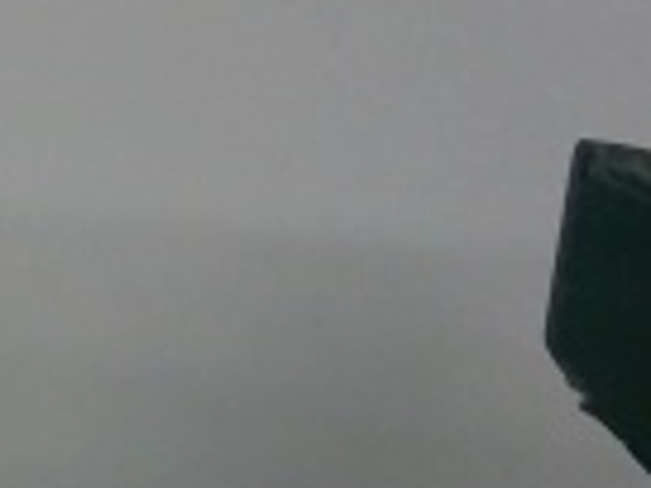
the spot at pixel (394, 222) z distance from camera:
17.9 centimeters
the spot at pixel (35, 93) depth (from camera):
18.9 centimeters
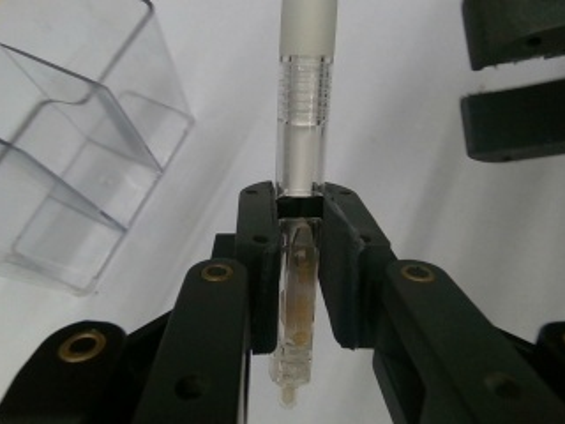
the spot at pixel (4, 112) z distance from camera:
17.3 centimeters
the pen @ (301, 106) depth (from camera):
9.7 centimeters
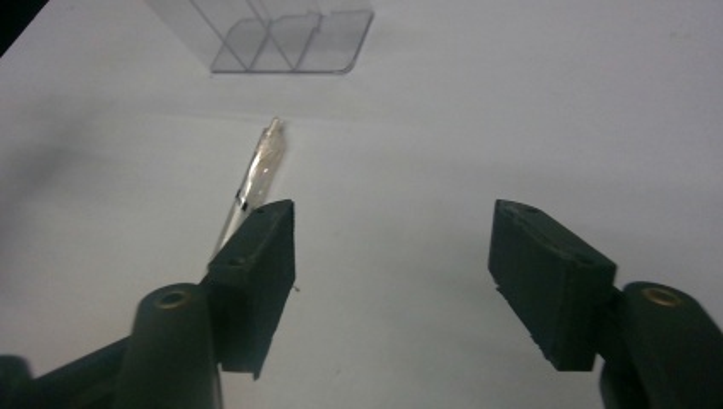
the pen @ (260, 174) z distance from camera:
22.6 centimeters
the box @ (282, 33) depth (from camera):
23.4 centimeters
